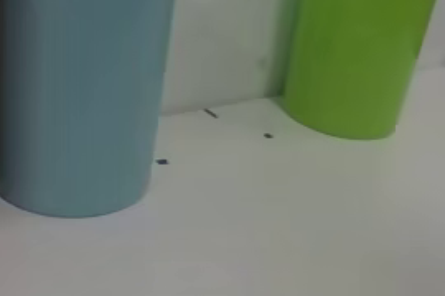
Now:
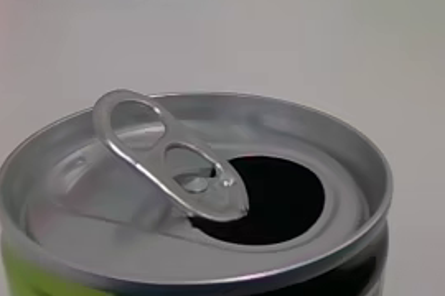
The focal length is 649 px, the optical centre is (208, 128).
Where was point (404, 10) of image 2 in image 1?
[290, 265]
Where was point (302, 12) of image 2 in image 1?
[213, 270]
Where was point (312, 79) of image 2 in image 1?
out of view
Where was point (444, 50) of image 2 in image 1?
out of view
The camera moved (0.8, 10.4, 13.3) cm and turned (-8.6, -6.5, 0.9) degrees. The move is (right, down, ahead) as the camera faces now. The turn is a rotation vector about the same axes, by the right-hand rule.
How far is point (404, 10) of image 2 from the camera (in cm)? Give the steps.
Match in image 1: (290, 265)
Lens distortion: small
Corrected for the turn = (290, 265) rotated by (8.6, 6.5, -0.9) degrees = (365, 165)
Shift in y = 165 − 10 = 155 px
Pixels from centre = 165 − 128 = 37 px
Depth = (focal length × move down − pixels from centre × move ahead) / shift = (649 × 10.4 − 37 × 13.3) / 155 = (6749.6 − 492.1) / 155 = 6257.5 / 155 = 40.4 cm
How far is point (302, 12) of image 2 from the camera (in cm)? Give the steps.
Match in image 1: (213, 270)
Lens distortion: small
Corrected for the turn = (213, 270) rotated by (8.6, 6.5, -0.9) degrees = (288, 170)
Shift in y = 170 − 12 = 158 px
Pixels from centre = 170 − 128 = 42 px
Depth = (focal length × move down − pixels from centre × move ahead) / shift = (649 × 10.4 − 42 × 13.3) / 158 = (6749.6 − 558.6) / 158 = 6191 / 158 = 39.2 cm
